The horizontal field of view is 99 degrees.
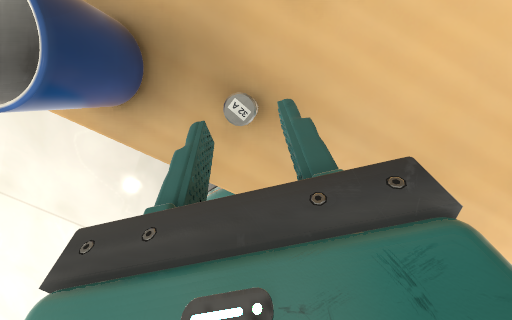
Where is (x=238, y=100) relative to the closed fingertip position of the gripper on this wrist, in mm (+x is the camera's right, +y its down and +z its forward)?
(-3, -14, -6)

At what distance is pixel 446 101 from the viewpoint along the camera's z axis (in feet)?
0.636

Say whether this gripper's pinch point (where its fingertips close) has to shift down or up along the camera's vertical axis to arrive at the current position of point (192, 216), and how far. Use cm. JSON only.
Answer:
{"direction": "down", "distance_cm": 4.2}

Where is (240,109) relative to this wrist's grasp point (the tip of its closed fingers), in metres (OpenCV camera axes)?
(-0.002, -0.008, -0.005)

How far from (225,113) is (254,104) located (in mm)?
20

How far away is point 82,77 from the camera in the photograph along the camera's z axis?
0.132 metres

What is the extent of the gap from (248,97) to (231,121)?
0.019 m

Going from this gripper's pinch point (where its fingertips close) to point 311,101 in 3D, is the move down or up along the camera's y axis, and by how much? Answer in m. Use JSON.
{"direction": "up", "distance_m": 0.028}

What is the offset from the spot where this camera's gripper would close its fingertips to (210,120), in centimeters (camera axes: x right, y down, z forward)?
(-3.5, -1.2, 5.5)

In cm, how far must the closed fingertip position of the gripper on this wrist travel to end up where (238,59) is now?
7.5

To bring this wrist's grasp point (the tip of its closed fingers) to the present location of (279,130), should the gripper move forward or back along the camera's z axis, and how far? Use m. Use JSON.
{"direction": "forward", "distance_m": 0.055}

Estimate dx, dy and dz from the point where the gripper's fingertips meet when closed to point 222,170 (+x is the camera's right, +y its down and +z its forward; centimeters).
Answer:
(-2.5, 3.6, 6.7)

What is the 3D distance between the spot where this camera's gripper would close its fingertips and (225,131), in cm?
6.1

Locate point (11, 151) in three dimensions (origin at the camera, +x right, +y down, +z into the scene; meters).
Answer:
(-1.145, -0.040, 1.022)

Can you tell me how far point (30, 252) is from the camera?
1163 mm

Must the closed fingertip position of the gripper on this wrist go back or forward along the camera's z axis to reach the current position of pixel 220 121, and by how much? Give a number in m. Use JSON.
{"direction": "forward", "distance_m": 0.055}

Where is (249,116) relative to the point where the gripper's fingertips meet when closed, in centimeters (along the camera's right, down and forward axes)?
(0.4, -0.4, -0.4)

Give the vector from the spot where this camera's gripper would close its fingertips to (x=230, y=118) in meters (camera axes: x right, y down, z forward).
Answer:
(-0.009, -0.003, -0.003)

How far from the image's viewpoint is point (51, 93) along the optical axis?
0.120m

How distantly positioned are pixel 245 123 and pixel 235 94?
0.020 m
